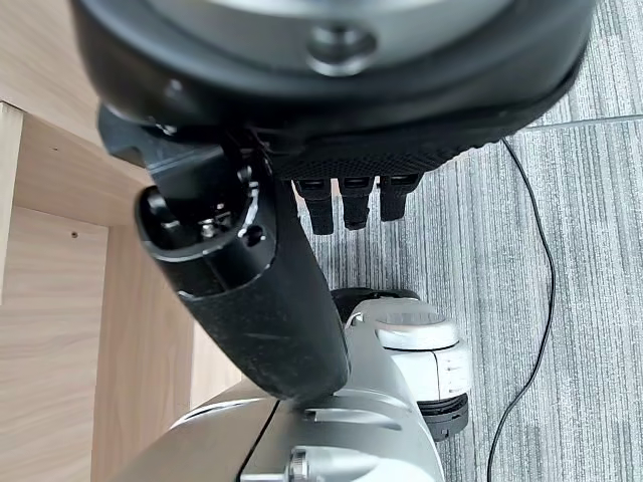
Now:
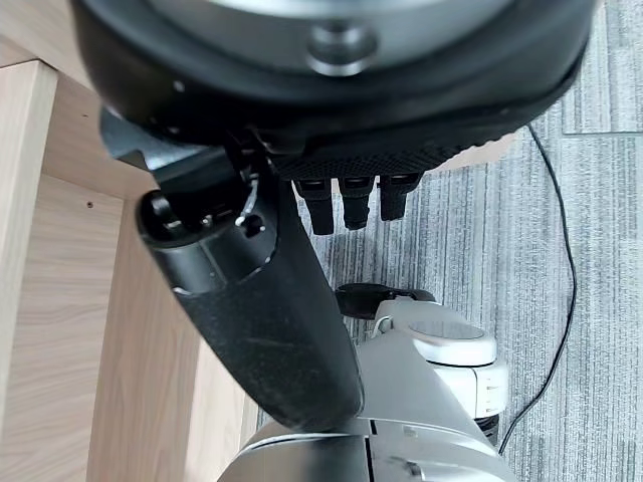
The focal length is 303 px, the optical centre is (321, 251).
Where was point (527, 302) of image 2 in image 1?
[509, 293]
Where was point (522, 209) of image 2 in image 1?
[495, 203]
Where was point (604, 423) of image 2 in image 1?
[596, 406]
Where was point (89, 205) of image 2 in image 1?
[74, 235]
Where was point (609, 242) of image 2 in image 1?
[581, 227]
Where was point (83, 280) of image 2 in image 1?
[72, 309]
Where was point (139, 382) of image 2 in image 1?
[134, 406]
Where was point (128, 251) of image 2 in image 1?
[116, 278]
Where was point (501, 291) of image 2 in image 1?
[482, 284]
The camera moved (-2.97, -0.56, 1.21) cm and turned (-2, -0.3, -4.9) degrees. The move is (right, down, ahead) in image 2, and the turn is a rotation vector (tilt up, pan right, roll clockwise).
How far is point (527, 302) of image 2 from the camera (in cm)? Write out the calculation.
In image 1: (509, 293)
Lens distortion: small
With the camera's turn undone = (509, 293) rotated by (2, 0.3, 4.9) degrees = (506, 298)
Parallax in x = 506 - 527 = -21 px
Pixels from centre = 506 - 321 = 185 px
Depth = (focal length * move right - pixels from centre * move ahead) / parallax = (303 * (-2.97) - 185 * 1.21) / (-21) = (-899.91 - 223.85) / (-21) = -1123.76 / (-21) = 53.5 cm
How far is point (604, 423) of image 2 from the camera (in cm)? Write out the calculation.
In image 1: (596, 406)
Lens distortion: small
With the camera's turn undone = (596, 406) rotated by (2, 0.3, 4.9) degrees = (580, 416)
Parallax in x = 580 - 604 = -24 px
Pixels from centre = 580 - 321 = 259 px
Depth = (focal length * move right - pixels from centre * move ahead) / parallax = (303 * (-2.97) - 259 * 1.21) / (-24) = (-899.91 - 313.39) / (-24) = -1213.3 / (-24) = 50.6 cm
